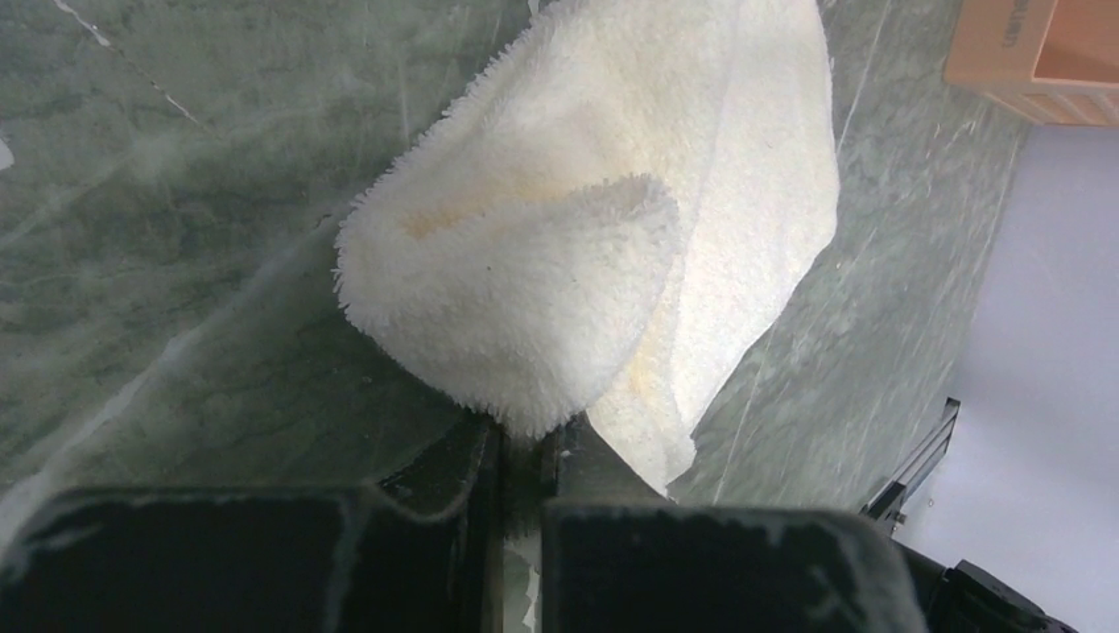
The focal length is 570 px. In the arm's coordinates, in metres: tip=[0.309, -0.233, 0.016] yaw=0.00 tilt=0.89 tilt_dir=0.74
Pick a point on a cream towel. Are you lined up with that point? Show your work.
Cream towel: pixel (581, 244)
Where the gripper would land if lowered vertically: (501, 369)
Error right in the picture ≈ -0.009 m, ignoring height (the point only appears right of the landing spot because of the viewpoint)
Error up in the picture ≈ 0.043 m
Picture right, in the arm's axes = (cos(yaw), sin(yaw)) = (cos(0.00), sin(0.00)) = (1.000, 0.000)
Picture up, in the arm's axes = (-sin(yaw), cos(yaw)) = (0.000, 1.000)
Move = error right × picture right + error up × picture up = -0.009 × (1.000, 0.000) + 0.043 × (0.000, 1.000) = (-0.009, 0.043) m
Target = tip + move = (0.309, -0.233) + (-0.009, 0.043) = (0.300, -0.190) m
Length of the move = √((-0.009)² + 0.043²) = 0.044 m
Lined up (within 0.02 m)? 0.044 ≥ 0.02, so no
